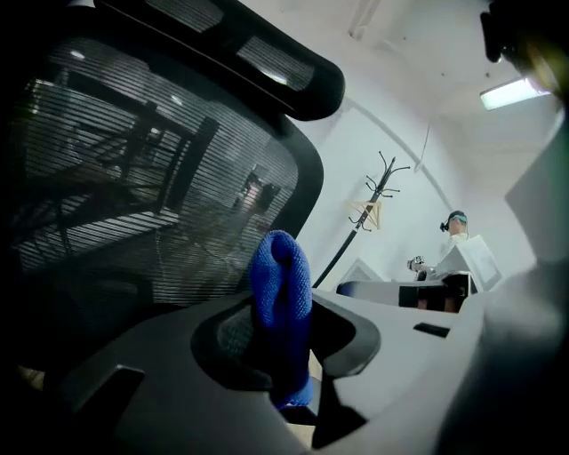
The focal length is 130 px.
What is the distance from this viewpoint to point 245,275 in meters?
0.208

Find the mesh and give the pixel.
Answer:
(133, 178)

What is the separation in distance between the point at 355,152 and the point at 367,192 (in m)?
0.430

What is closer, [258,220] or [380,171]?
[258,220]

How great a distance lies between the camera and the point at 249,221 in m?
0.188

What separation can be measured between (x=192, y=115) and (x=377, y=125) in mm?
1796

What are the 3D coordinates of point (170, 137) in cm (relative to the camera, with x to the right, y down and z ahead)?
(-10.6, -8.3, 9.1)

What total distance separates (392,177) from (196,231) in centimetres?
177.1

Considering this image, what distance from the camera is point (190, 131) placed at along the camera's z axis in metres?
0.103

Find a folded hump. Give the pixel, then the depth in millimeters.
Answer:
(280, 293), 73 millimeters

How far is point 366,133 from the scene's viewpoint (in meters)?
1.119

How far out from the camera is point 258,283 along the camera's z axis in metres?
0.072

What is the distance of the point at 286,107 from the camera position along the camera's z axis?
0.141 meters

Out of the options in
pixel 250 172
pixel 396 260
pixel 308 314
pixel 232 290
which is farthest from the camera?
pixel 396 260

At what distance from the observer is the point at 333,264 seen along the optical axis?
1162 millimetres

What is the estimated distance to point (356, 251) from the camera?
137.2 centimetres

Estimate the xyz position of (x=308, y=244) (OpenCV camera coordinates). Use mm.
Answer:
(270, 202, 1366)

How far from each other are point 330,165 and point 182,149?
4.395 feet
